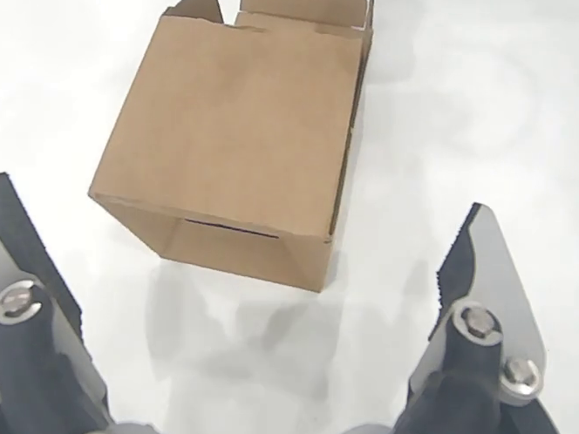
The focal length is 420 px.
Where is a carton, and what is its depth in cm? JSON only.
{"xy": [237, 129], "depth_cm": 13.6}
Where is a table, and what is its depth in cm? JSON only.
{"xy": [508, 70], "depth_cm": 23.3}
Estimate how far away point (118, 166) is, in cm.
13.6
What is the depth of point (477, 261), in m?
0.098
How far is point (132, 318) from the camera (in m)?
0.193
